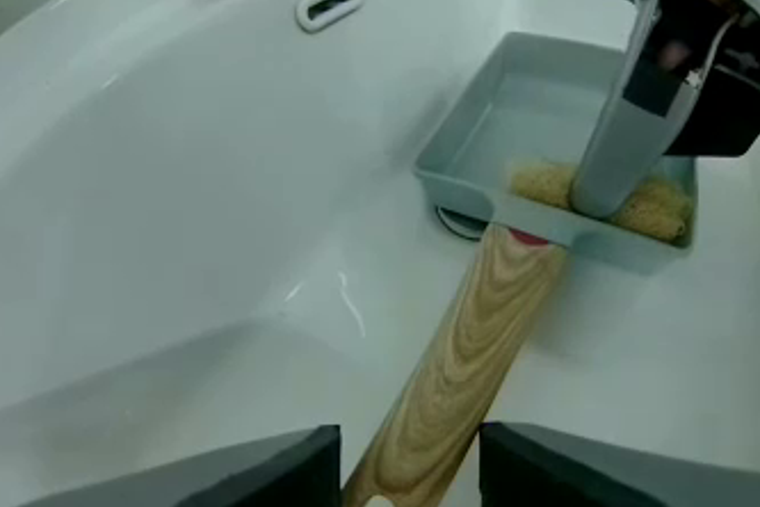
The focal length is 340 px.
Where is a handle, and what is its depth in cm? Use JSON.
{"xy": [448, 377], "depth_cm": 11.0}
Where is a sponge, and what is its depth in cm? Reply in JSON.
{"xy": [651, 211], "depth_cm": 14.7}
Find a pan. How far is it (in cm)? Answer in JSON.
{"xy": [551, 124], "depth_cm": 25.3}
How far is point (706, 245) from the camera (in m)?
0.19
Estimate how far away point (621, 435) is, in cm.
14.5
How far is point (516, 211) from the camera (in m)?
0.17
